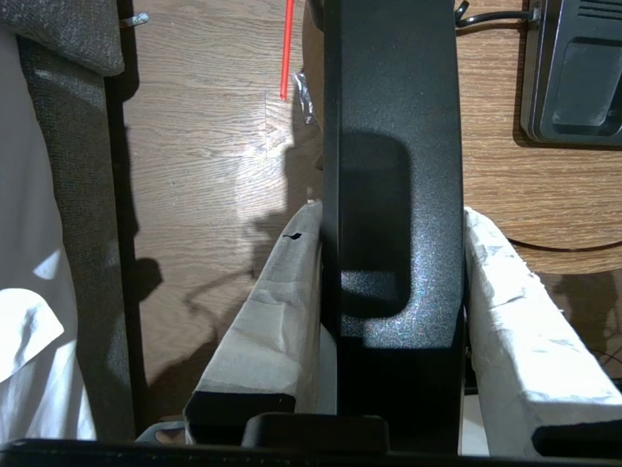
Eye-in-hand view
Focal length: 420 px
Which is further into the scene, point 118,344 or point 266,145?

point 266,145

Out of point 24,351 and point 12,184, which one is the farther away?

point 12,184

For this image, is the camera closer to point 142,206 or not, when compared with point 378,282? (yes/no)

no

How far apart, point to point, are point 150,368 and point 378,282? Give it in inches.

35.7 inches

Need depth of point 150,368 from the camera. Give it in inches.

34.9 inches

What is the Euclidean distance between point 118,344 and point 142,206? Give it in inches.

10.9 inches

